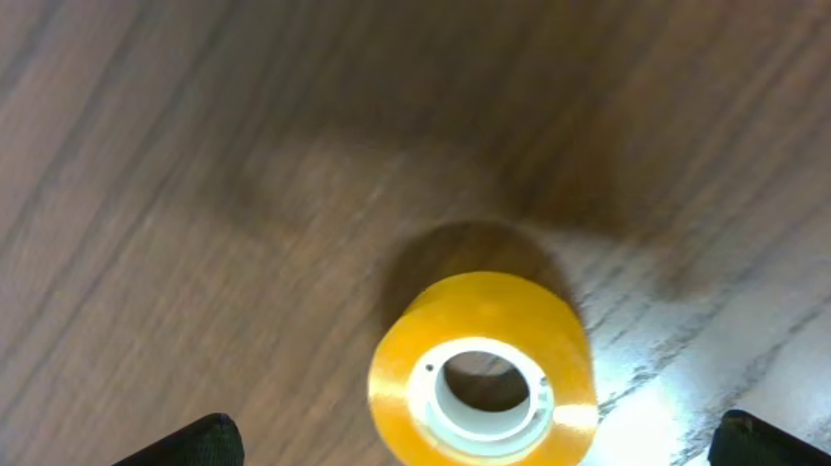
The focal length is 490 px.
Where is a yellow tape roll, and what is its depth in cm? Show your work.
Pixel: (489, 454)
Opposite edges: (369, 403), (592, 371)
Apparent size = sqrt((592 - 369)**2 + (403 - 371)**2) = 225 px
True size ~ 5.5 cm
Depth = focal length * true size / apparent size = 490 * 5.5 / 225 = 12.0 cm
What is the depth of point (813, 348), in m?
0.117
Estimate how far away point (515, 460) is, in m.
0.122
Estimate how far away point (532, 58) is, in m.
0.110
